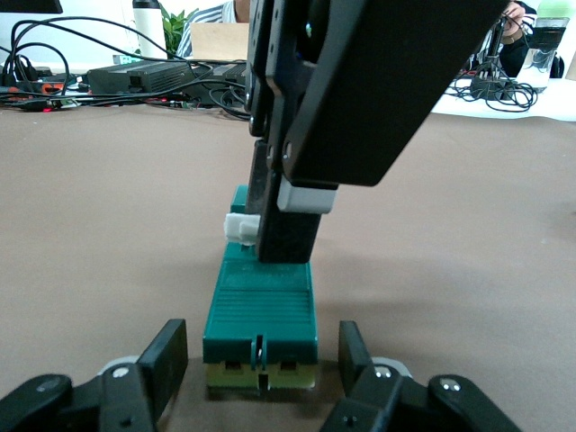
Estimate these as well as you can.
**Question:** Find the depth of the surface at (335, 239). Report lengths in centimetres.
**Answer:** The depth is 24 centimetres.

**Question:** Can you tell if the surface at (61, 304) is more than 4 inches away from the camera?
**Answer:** Yes.

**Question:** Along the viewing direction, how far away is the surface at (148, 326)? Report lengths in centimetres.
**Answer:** I'd say 17 centimetres.

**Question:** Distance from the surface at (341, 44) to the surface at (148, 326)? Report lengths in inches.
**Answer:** They're about 6 inches apart.

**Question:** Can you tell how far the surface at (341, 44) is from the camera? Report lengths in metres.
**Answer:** 0.09 metres.

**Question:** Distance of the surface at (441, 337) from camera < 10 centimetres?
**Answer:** No.

